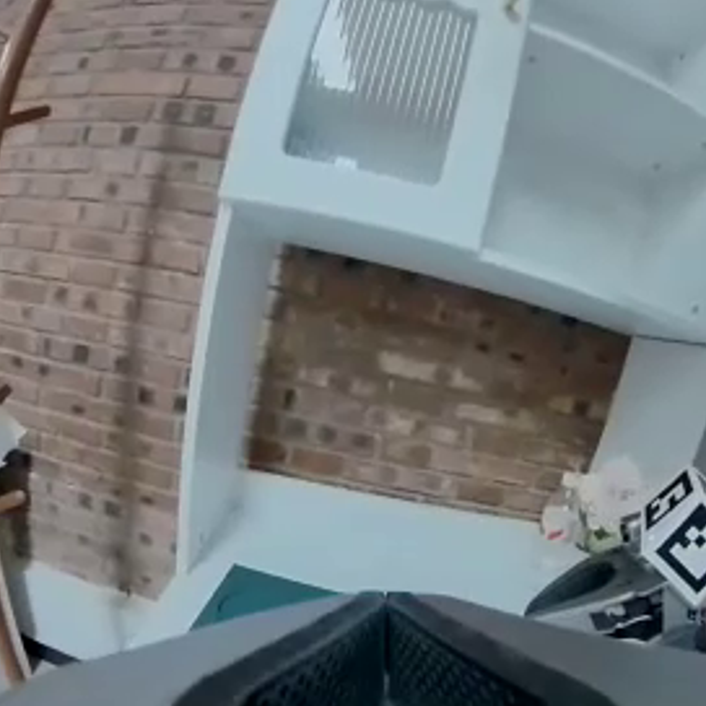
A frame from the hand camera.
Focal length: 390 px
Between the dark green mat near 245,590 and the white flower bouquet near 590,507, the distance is 48.5 centimetres.
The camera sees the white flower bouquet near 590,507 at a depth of 52.3 centimetres.
